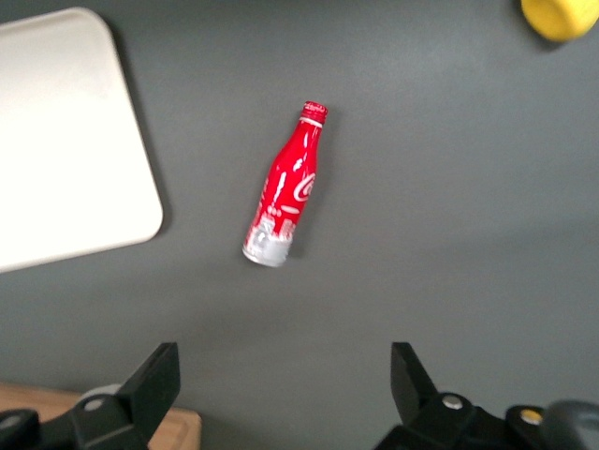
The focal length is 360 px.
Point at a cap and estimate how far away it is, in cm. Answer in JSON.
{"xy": [314, 112], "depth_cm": 38.8}
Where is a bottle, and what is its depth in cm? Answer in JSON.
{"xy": [287, 187], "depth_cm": 39.0}
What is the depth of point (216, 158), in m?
0.437
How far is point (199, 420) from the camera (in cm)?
49.9
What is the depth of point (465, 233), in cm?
45.0
